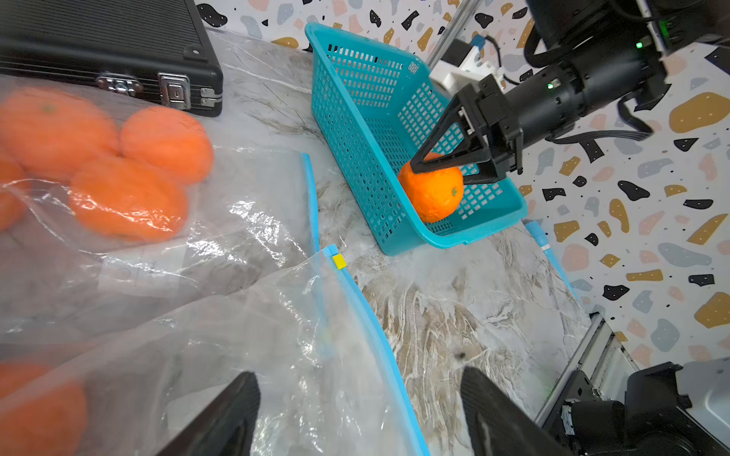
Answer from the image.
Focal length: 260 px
Is the orange @ column 165, row 140 inside 10 cm of the manipulator's finger tips?
A. No B. Yes
-> A
From the tips of the fingers, how far forward along the approach axis is the black case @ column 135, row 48?
A. 7.9 cm B. 4.5 cm C. 13.7 cm D. 24.0 cm
-> D
What direction, left or right, puts the gripper in line with the black case?
A. right B. left
-> B
